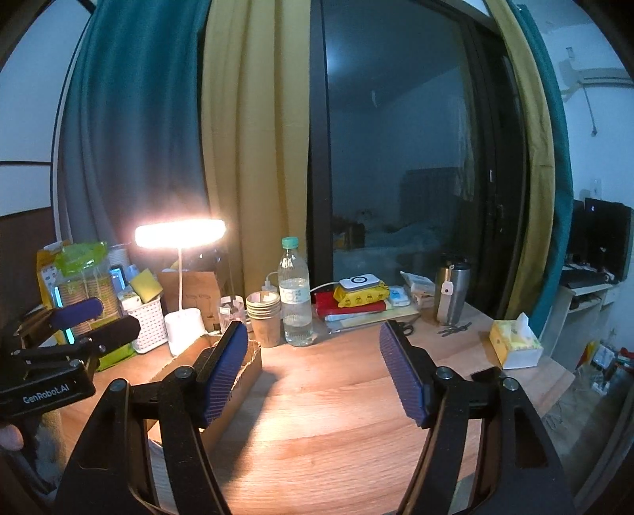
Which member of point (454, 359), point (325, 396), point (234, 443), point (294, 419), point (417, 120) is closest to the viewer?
point (234, 443)

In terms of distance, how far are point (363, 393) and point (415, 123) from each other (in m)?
0.899

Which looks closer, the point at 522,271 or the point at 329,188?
the point at 329,188

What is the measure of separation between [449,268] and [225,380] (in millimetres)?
519

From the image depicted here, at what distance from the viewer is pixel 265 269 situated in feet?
2.117

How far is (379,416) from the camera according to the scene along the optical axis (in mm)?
305

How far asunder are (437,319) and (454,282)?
101 millimetres

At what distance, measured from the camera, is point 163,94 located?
451 mm

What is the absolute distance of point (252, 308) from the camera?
474 millimetres

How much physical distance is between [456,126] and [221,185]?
987 millimetres

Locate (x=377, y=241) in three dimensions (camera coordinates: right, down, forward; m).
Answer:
(0.225, -0.063, 0.837)

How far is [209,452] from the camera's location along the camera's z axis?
233mm

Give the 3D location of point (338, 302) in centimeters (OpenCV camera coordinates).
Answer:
(6.4, 11.3, 62.5)

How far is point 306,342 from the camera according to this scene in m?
0.511

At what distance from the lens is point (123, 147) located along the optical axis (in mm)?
467

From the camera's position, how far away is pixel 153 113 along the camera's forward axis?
0.465 meters

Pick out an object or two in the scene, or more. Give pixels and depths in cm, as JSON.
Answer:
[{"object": "desk", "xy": [337, 416], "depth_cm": 31.6}]

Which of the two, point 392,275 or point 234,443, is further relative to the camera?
point 392,275
